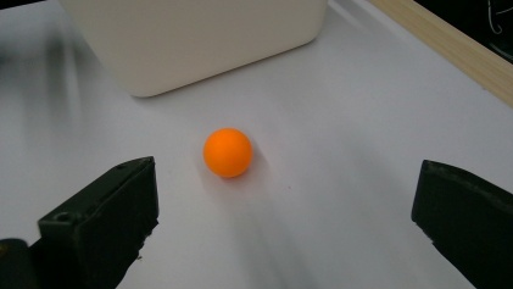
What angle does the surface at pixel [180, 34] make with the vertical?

around 3°

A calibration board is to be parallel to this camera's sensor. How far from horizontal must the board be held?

around 33°

